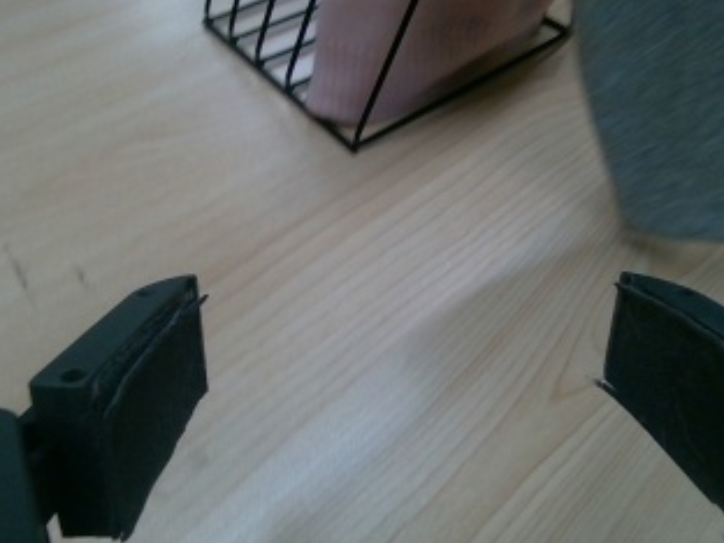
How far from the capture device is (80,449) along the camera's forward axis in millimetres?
63

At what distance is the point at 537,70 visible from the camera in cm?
31.7

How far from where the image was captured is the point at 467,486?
0.174 metres

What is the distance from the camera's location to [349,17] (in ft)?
0.767

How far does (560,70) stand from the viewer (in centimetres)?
31.8

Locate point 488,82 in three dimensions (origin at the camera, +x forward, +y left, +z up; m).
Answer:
(0.308, -0.077, 0.115)

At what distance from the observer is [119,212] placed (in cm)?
23.8

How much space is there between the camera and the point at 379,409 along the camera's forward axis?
0.617 feet

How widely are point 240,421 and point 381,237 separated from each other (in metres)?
0.103

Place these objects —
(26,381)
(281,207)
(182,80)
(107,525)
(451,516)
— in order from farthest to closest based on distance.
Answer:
(182,80) > (281,207) > (26,381) > (451,516) > (107,525)

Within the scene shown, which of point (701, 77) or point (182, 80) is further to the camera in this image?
point (182, 80)

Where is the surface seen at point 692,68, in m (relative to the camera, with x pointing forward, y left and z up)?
(0.170, -0.111, 0.068)

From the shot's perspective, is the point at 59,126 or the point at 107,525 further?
the point at 59,126

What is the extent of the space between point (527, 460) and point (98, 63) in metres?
0.321

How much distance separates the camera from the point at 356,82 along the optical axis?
25.6 centimetres

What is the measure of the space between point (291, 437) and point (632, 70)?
18.2cm

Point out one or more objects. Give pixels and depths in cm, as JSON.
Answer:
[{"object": "rack", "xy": [358, 103], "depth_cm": 26.5}]

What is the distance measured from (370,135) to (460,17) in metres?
0.074
